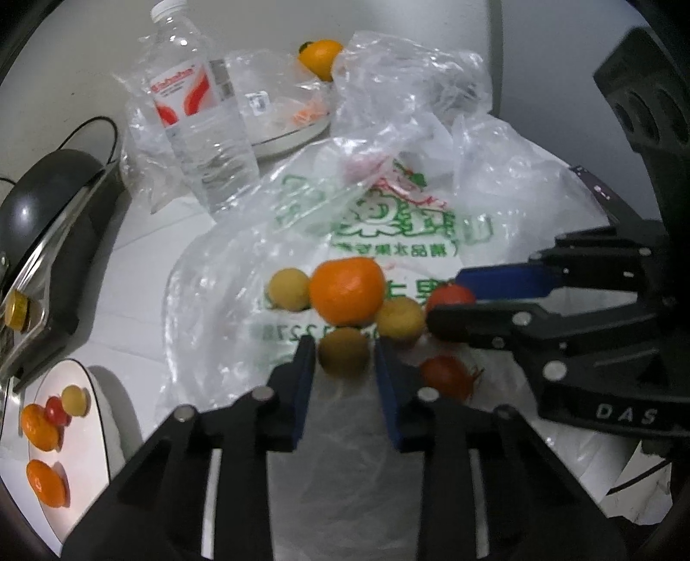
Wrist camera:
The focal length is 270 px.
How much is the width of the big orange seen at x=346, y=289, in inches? 1.5 inches
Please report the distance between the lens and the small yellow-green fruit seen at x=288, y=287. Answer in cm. 14.7 centimeters
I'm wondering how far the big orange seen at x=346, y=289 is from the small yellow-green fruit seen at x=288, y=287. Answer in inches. 1.6 inches
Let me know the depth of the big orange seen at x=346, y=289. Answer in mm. 122 millimeters
